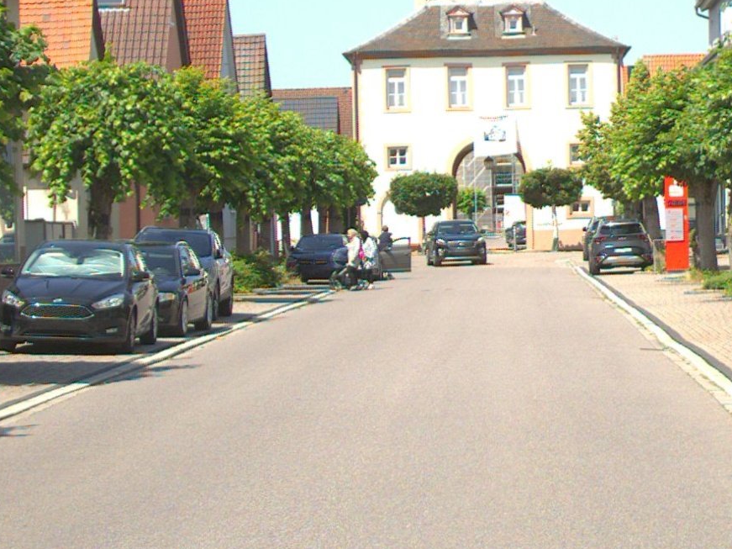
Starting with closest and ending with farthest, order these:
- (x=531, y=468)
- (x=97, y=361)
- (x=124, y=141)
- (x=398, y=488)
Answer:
(x=398, y=488) < (x=531, y=468) < (x=97, y=361) < (x=124, y=141)

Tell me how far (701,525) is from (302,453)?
17.4 feet

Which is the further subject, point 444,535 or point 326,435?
point 326,435

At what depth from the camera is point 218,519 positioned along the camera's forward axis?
52.5ft

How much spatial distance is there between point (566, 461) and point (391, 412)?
4.55m

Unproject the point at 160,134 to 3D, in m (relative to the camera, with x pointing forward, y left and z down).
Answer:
(47.66, 3.37, -2.29)

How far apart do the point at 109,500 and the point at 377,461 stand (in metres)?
2.59

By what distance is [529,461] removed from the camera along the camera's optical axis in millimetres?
19634

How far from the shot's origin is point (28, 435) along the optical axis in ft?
78.9

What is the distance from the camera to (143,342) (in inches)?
1500

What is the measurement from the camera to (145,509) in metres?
16.9

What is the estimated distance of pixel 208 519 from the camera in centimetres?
1619

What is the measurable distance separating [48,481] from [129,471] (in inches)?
21.7

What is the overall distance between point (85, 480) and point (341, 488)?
7.61 feet

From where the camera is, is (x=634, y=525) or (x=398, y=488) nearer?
(x=634, y=525)

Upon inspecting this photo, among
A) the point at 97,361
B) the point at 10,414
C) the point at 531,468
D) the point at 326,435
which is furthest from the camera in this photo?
the point at 97,361

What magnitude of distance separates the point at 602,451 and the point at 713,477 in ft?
6.45

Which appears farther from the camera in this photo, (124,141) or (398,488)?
(124,141)

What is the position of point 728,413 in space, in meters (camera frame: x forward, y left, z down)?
(24.12, -3.04, 1.16)

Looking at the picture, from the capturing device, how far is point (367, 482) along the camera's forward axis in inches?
711

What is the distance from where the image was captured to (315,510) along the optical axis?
16.2 meters

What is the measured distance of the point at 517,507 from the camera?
1641cm

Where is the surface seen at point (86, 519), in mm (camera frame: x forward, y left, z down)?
(16525, 1589, 1383)
